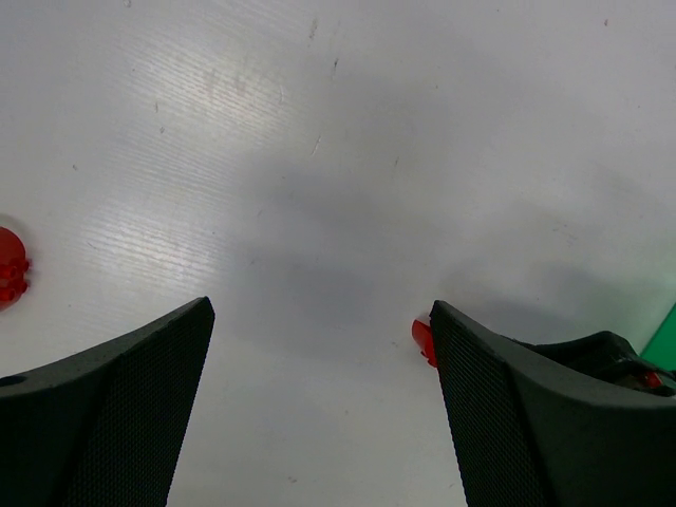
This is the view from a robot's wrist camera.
The range from the camera to the spot at (412, 450) is 398 mm.
The front-to-back separation from the spot at (400, 21) back to the spot at (348, 437) is 81 mm.
Depth-wise, of the spot at (146, 352) and the spot at (648, 166), the nearer is the spot at (146, 352).
From the look of it, the spot at (551, 240) is 367 mm from the camera.
Between the spot at (587, 275) and the spot at (146, 352), the distance is 400 mm.
From the lens, the spot at (587, 275) is about 384 mm away.
